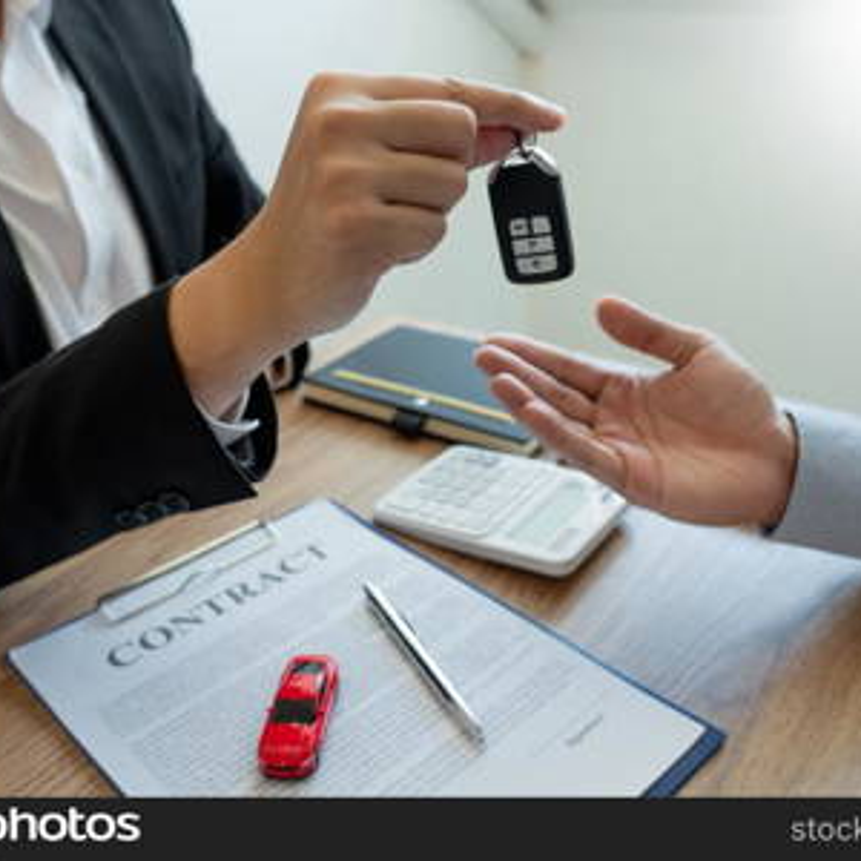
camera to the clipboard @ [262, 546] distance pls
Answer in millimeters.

About 669 millimeters from the camera.

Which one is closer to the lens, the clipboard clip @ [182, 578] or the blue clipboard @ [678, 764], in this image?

I'd say the blue clipboard.

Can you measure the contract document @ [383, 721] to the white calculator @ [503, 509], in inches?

6.4 inches or so.

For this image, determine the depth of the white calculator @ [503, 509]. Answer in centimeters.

That's 67.6 centimeters.

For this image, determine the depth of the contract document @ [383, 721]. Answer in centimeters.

Depth: 55.2 centimeters.

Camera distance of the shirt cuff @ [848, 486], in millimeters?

I'd estimate 636 millimeters.

